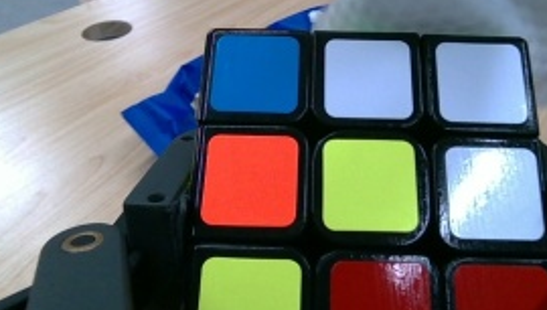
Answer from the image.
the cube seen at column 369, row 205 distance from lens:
0.076 metres
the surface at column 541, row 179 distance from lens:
0.074 metres
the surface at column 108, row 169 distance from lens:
0.294 metres
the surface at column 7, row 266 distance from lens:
0.238 metres
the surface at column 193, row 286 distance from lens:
0.075 metres
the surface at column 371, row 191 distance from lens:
0.077 metres
